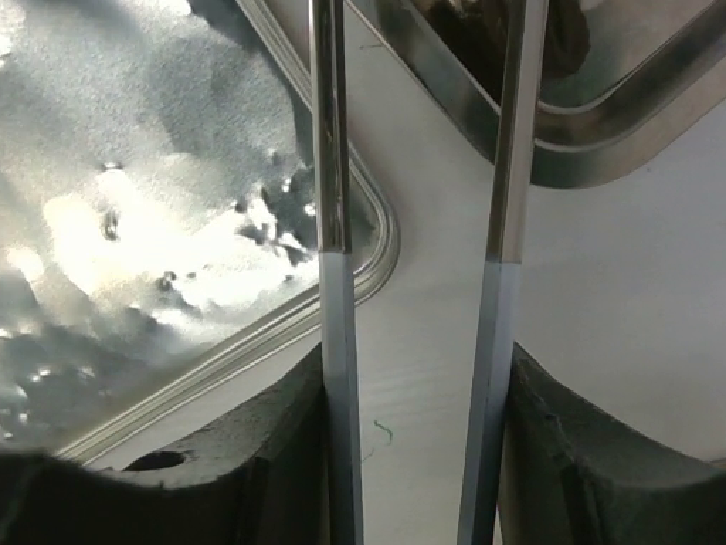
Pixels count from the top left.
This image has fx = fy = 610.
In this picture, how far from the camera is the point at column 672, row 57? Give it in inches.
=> 6.2 in.
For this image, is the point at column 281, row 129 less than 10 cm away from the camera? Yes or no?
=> no
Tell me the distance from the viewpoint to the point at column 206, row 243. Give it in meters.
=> Approximately 0.181 m.
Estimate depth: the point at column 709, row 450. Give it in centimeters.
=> Depth: 21.1 cm.
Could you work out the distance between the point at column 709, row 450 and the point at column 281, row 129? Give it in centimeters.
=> ~18.6 cm
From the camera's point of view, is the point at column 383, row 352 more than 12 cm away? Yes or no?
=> yes
